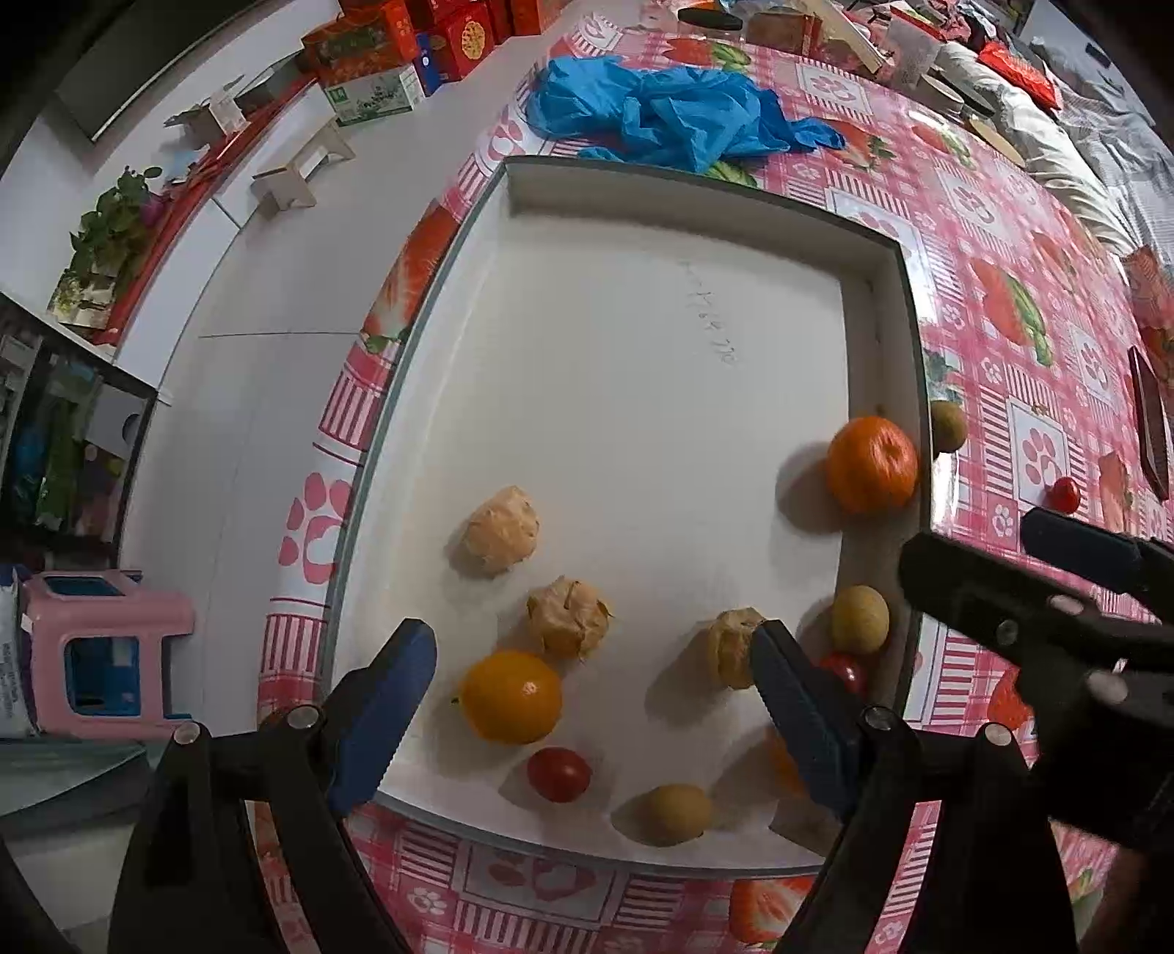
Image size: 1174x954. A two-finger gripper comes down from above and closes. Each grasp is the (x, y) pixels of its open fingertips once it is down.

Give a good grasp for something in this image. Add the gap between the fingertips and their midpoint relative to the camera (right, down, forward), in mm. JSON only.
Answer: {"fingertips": [[460, 641], [579, 739]], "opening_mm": 58, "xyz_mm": [-27, 71, 156]}

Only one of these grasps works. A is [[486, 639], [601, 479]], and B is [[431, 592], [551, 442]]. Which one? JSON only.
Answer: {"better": "B", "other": "slips"}

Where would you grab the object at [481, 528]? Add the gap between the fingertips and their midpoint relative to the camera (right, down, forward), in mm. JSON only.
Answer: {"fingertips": [[446, 562], [569, 505]], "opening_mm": 53, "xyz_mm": [-32, 12, 170]}

